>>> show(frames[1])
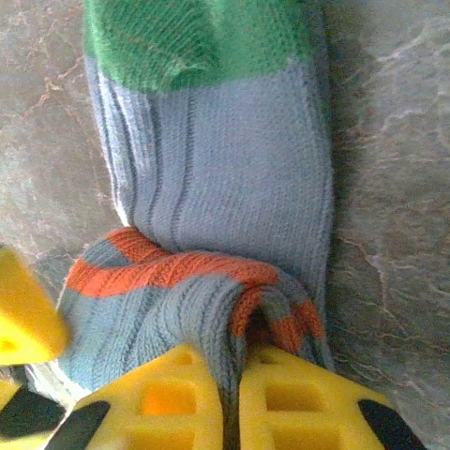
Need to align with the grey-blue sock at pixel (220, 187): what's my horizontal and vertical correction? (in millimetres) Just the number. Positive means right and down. (-3, -38)
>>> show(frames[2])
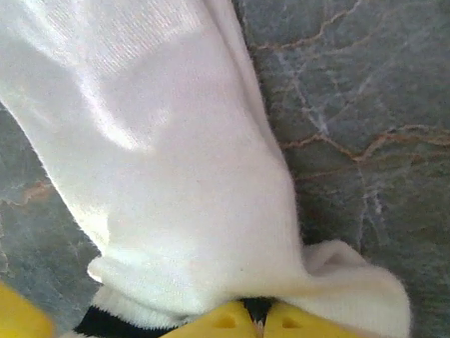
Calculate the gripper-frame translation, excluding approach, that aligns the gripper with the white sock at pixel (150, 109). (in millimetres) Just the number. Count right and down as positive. (-27, -47)
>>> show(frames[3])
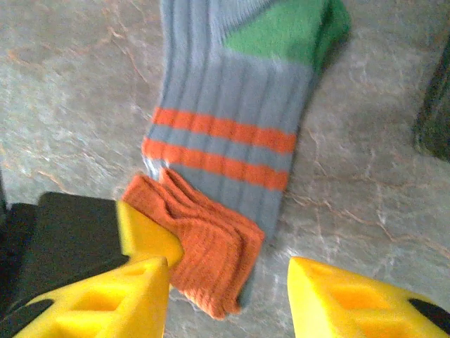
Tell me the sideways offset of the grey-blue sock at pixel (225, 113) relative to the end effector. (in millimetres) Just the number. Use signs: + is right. -2
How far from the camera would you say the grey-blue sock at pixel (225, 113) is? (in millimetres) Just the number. 154
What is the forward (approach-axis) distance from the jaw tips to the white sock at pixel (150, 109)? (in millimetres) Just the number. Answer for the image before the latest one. 19
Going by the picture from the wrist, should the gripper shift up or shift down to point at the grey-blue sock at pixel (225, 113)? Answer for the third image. up
